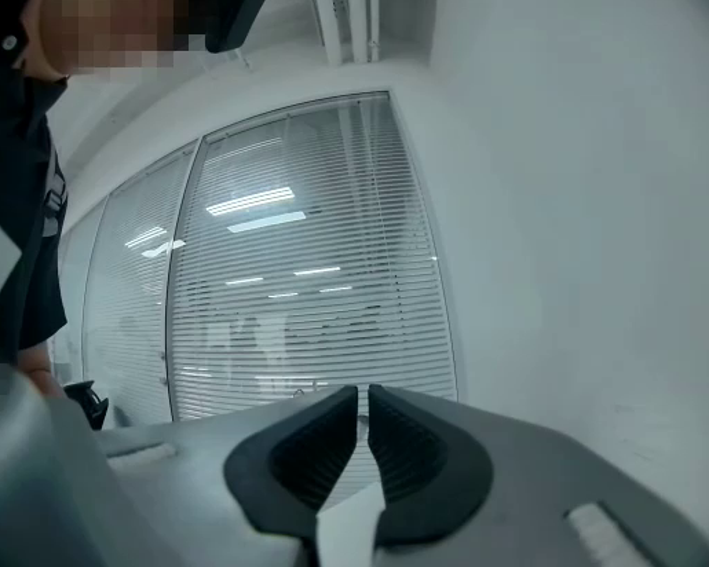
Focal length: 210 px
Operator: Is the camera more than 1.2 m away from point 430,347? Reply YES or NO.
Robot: NO
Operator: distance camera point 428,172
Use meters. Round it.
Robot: 0.65 m from the camera.
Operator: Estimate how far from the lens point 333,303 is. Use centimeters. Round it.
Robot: I'd estimate 62 cm.
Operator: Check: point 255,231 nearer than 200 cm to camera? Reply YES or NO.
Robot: YES
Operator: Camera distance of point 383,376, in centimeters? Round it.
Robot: Approximately 55 cm.
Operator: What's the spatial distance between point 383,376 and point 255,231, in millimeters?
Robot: Somewhere around 656 mm.
